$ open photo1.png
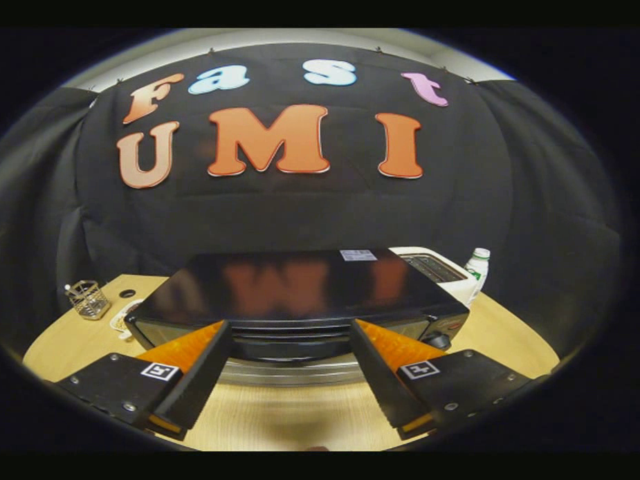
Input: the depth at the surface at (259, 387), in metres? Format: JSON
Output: {"answer_m": 0.259}
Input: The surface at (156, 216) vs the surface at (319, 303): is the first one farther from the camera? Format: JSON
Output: {"answer": true}
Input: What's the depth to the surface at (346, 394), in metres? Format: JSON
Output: {"answer_m": 0.258}
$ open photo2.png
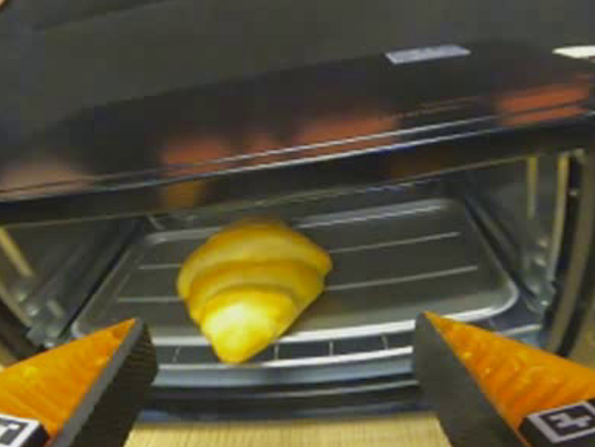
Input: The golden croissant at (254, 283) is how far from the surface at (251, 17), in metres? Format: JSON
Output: {"answer_m": 0.544}
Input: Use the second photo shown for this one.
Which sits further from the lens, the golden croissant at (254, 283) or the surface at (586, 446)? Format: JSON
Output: {"answer": "golden croissant at (254, 283)"}
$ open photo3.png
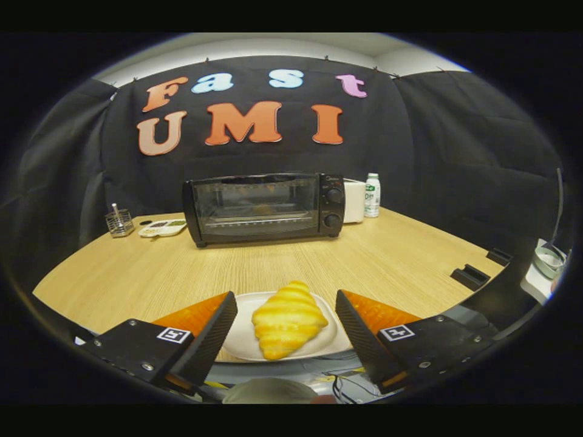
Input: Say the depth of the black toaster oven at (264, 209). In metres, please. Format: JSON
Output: {"answer_m": 0.462}
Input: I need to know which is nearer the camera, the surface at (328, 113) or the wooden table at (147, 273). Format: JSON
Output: {"answer": "wooden table at (147, 273)"}
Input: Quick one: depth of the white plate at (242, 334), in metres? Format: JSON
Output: {"answer_m": 0.192}
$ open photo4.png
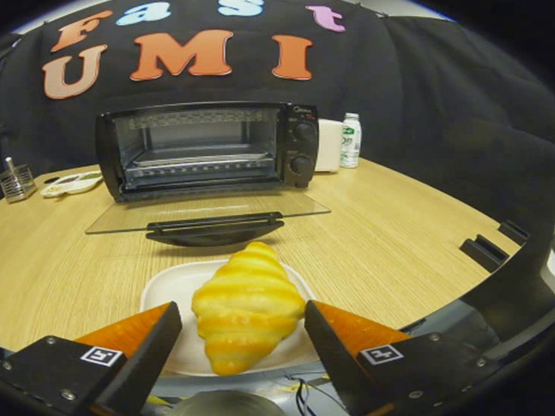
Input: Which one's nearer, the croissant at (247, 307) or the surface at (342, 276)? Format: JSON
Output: {"answer": "croissant at (247, 307)"}
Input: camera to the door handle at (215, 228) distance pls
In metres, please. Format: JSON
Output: {"answer_m": 0.254}
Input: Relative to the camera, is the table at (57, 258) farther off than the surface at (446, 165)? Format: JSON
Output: {"answer": false}
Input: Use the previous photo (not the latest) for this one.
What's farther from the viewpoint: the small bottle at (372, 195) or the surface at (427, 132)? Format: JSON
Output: {"answer": "surface at (427, 132)"}
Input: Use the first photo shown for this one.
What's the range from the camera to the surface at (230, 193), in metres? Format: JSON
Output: {"answer_m": 0.665}
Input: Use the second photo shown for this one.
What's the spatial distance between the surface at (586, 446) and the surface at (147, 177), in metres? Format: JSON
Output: {"answer_m": 0.158}
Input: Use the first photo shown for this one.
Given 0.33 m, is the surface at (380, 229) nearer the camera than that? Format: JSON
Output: {"answer": false}
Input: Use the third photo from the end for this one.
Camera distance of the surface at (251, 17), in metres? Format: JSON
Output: {"answer_m": 0.650}
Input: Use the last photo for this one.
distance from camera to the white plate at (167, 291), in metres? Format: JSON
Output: {"answer_m": 0.193}
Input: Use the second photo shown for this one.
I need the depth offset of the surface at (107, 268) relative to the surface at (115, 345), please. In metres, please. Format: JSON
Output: {"answer_m": 0.196}
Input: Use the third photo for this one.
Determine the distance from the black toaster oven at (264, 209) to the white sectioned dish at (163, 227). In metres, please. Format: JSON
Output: {"answer_m": 0.401}
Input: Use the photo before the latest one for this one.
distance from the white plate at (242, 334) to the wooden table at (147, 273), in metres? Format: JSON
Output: {"answer_m": 0.262}
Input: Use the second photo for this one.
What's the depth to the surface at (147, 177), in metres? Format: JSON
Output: {"answer_m": 0.170}
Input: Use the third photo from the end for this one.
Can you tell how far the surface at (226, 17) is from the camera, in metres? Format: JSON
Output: {"answer_m": 0.652}
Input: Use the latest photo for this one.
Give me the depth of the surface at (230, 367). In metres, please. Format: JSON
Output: {"answer_m": 0.100}
